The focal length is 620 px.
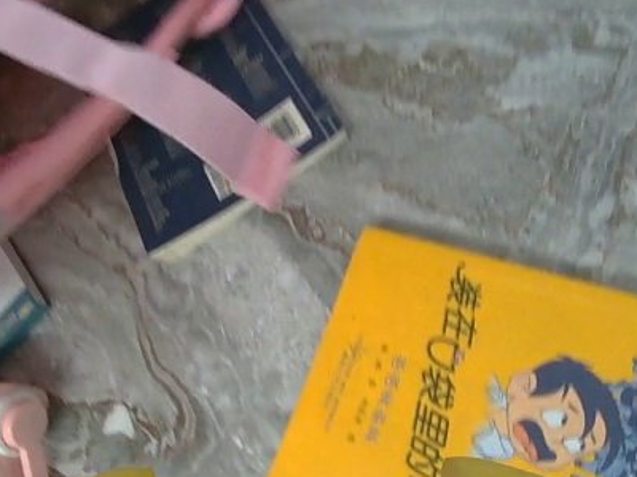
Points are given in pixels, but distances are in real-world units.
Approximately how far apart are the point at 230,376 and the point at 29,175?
142mm

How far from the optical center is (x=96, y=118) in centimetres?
30.5

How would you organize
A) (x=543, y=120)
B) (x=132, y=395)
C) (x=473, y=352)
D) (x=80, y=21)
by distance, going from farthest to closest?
(x=80, y=21) → (x=132, y=395) → (x=543, y=120) → (x=473, y=352)

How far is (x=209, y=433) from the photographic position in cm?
32.1

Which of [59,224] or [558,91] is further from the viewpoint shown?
[59,224]

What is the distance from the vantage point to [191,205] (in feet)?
1.172

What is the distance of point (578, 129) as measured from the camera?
29.8 centimetres

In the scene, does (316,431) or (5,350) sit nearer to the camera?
(316,431)

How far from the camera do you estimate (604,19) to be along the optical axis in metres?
0.310

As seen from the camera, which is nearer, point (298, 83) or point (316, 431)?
point (316, 431)

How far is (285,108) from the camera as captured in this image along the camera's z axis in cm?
35.5

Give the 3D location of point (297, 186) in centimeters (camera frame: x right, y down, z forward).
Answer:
(-1.2, -2.8, 34.6)

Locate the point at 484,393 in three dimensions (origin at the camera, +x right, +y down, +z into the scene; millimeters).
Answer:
(70, 66, 263)

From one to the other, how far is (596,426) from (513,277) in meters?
0.069

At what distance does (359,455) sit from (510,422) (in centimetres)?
6.6

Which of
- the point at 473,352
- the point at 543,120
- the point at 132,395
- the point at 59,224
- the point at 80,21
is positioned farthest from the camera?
the point at 80,21

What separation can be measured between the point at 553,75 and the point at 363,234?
0.398 ft

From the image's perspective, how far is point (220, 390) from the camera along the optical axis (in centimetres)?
32.6

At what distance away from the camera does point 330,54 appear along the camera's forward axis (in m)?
0.365

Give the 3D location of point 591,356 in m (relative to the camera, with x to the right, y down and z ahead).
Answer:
(0.110, 0.048, 0.254)

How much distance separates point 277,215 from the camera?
1.134 ft

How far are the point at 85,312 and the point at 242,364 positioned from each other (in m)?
0.118

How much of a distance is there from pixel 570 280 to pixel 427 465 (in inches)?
3.91
